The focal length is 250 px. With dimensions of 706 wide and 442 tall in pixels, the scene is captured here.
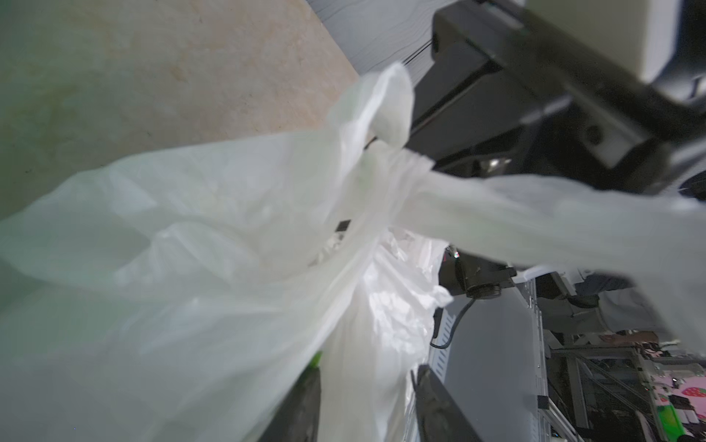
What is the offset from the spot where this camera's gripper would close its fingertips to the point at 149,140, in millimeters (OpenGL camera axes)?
(-204, 134, -142)

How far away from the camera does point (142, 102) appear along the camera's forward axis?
0.795 feet

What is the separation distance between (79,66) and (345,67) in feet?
1.285

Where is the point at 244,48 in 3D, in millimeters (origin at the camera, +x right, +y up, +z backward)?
(-162, 241, -342)

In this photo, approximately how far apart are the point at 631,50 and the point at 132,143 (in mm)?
327

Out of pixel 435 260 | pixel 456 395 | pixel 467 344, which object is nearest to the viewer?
pixel 435 260

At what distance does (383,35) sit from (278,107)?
32.3 centimetres

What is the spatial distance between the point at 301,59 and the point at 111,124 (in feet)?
0.962

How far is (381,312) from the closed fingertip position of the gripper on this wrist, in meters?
0.023

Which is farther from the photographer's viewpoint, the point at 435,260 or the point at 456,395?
the point at 456,395

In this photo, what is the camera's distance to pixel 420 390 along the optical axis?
0.268 feet

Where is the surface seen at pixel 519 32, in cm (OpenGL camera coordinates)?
(5.2, 6.3, -8.2)

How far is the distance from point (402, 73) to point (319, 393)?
3.88 inches

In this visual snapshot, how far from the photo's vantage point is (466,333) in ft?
1.691

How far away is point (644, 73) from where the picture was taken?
0.065 metres

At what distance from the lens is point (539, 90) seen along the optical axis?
0.070 meters

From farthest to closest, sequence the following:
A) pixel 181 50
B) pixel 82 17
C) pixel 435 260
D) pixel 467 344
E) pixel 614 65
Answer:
pixel 467 344 > pixel 181 50 > pixel 82 17 > pixel 435 260 > pixel 614 65

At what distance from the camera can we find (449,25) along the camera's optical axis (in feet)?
0.310

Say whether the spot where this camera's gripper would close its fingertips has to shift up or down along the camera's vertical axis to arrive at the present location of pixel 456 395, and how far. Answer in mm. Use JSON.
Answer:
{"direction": "down", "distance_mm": 212}

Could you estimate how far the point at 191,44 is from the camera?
0.293m

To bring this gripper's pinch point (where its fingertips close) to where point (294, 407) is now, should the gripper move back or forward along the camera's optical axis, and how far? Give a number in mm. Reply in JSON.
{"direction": "back", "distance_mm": 25}

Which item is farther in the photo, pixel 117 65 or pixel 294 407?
pixel 117 65

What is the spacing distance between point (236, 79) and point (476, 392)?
2.053 ft

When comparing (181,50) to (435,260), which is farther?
(181,50)

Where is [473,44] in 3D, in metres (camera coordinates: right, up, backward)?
(0.039, 0.062, -0.086)

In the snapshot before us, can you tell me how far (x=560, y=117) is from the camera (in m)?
0.072

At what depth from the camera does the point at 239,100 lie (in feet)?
1.029
